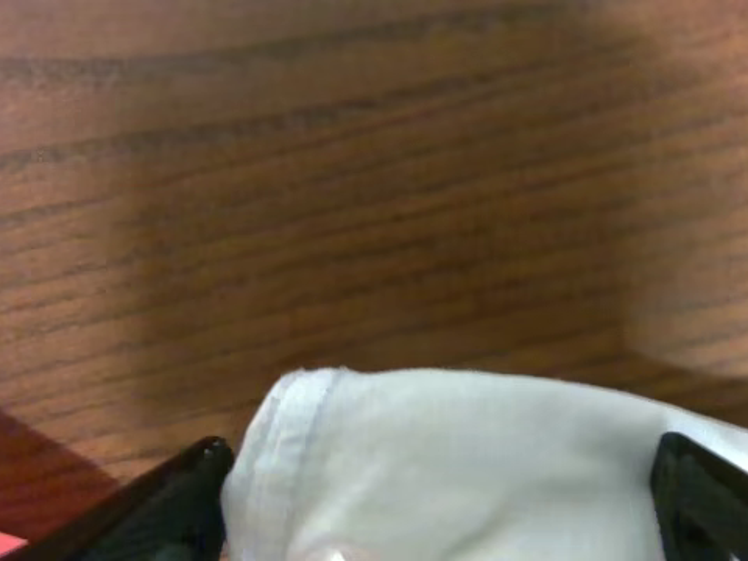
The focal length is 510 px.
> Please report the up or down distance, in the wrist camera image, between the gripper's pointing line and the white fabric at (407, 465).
0.3 centimetres down
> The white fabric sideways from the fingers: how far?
0.4 centimetres to the left
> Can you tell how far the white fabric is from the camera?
9.8 centimetres
